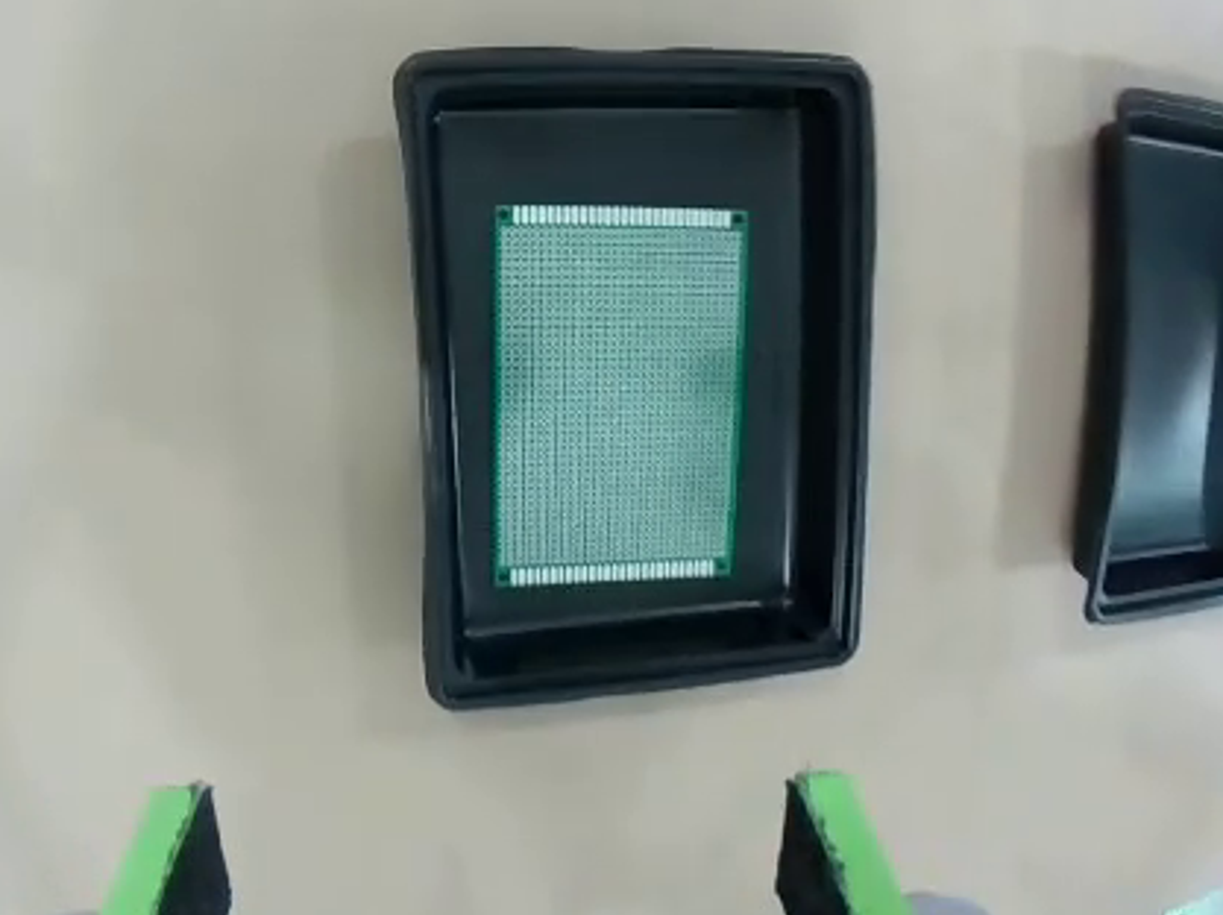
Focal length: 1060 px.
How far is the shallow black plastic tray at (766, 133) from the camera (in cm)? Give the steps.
Actual size: about 19.0 cm
Opposite edges: (630, 53), (662, 686)
Size in pixels = sqrt((662 - 630)^2 + (686 - 53)^2) = 634 px
Depth = focal length * actual size / size in pixels = 1060 * 19.0 / 634 = 31.8 cm
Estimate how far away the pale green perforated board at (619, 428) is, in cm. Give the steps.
Actual size: about 12.1 cm
Opposite edges: (618, 583), (622, 207)
Size in pixels = sqrt((622 - 618)^2 + (583 - 207)^2) = 376 px
Depth = focal length * actual size / size in pixels = 1060 * 12.1 / 376 = 34.1 cm
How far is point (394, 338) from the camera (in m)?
0.32
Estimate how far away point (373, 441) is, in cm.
32.3
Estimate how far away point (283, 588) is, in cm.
33.1
